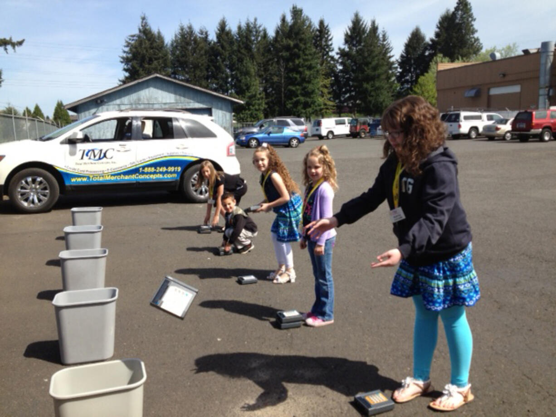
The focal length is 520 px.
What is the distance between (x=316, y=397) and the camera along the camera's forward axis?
3.41 m

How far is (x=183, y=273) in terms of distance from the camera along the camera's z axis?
245 inches

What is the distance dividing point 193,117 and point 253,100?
5467cm

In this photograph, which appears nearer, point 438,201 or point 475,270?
point 438,201

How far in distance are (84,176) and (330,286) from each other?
7.38 meters

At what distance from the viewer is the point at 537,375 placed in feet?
11.9

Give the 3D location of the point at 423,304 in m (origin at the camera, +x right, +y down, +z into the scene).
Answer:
(0.90, 0.60, 3.20)

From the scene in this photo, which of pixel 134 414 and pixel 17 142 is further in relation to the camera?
pixel 17 142

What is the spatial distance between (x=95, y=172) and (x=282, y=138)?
23042mm

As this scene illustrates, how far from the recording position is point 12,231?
8.62 meters

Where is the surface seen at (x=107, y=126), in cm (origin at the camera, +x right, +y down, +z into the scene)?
(-1051, -504, 3172)

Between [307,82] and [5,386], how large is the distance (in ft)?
214

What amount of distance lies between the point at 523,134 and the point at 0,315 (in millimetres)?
29105

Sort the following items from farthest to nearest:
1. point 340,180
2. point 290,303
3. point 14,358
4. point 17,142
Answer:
point 340,180
point 17,142
point 290,303
point 14,358

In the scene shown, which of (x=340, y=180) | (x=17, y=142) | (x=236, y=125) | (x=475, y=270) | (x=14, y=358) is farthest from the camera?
(x=236, y=125)

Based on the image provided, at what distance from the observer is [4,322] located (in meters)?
4.75

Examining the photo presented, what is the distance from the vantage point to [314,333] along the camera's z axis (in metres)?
4.40

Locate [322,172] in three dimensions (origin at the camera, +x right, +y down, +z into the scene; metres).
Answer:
(0.38, -0.31, 4.47)

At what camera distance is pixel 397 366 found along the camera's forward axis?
3.79 metres

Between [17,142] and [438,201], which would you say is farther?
[17,142]

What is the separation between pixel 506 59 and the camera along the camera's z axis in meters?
48.7

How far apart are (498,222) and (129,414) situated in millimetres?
7642

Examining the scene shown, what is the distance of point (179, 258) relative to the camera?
6.92 metres
